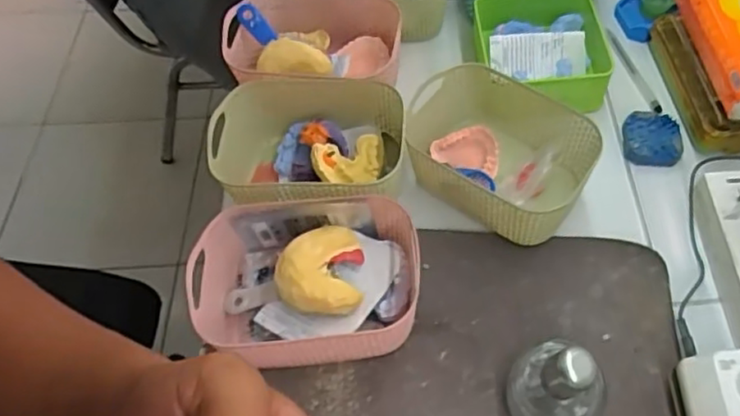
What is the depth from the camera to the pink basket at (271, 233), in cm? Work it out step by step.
Opposite edges: (185, 281), (420, 281)
Actual span across the view ≈ 19.4 cm
Span in the image = 420 - 185 = 235 px
Focal length ≈ 650 px
Depth = focal length · actual span / span in the image = 650 · 19.4 / 235 = 53.7 cm
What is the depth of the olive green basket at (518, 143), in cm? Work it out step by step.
Opposite edges: (409, 105), (581, 194)
Actual span across the view ≈ 18.5 cm
Span in the image = √((581 - 409)² + (194 - 105)²) = 194 px
Depth = focal length · actual span / span in the image = 650 · 18.5 / 194 = 62.0 cm
